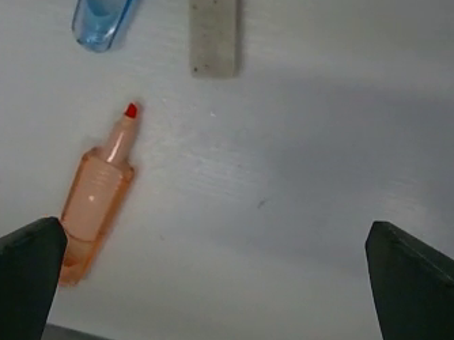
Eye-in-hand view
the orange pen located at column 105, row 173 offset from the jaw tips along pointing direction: 3.4 in
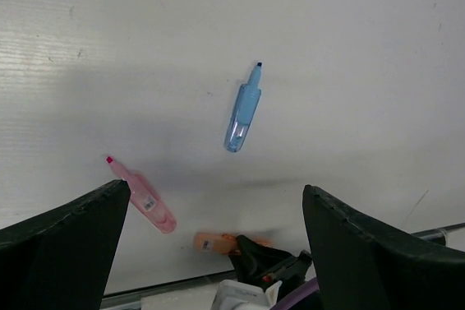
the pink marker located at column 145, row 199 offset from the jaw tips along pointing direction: 4.2 in
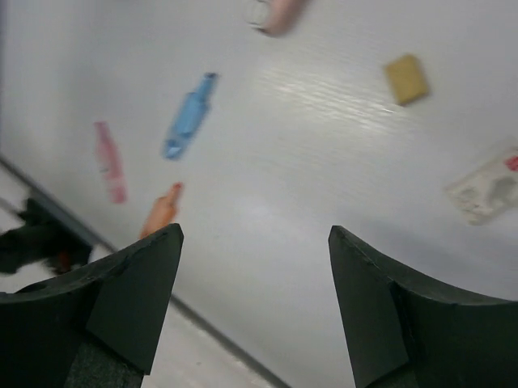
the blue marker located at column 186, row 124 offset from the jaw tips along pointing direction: 8.0 in
